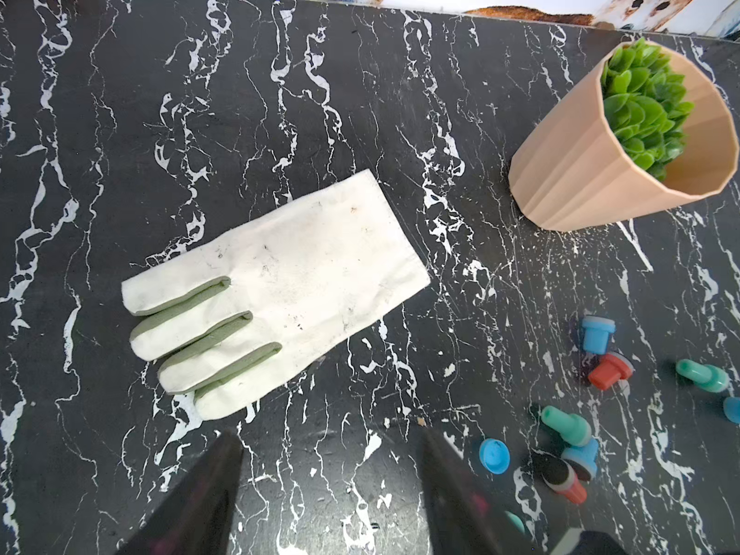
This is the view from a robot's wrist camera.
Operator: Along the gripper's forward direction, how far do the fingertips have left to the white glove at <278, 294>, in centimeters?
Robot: 17.7 cm
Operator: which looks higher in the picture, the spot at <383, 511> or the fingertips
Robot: the fingertips
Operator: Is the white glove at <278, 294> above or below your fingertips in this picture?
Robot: above
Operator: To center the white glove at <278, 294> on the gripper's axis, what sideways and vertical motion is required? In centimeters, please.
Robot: left: 4.9 cm / down: 5.5 cm
